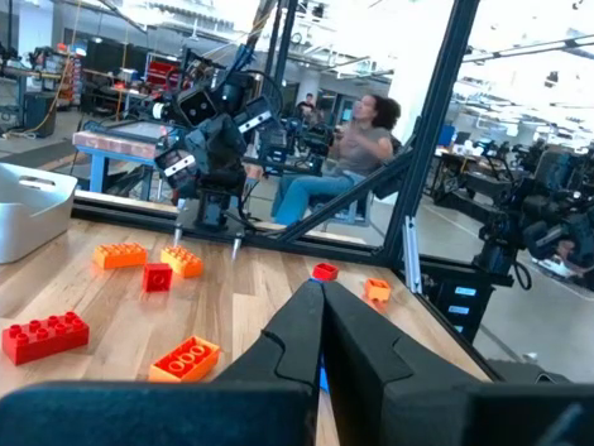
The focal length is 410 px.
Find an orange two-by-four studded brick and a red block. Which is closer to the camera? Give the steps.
Orange two-by-four studded brick: at (125, 254), depth ≈ 57.7 cm
Red block: at (36, 340), depth ≈ 36.1 cm
Compare the depths: 36.1 < 57.7
Closer to the camera: red block
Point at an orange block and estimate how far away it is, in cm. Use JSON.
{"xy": [187, 364], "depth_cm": 37.3}
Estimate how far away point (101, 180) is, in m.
1.715
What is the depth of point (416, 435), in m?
0.052
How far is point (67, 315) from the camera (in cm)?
40.2
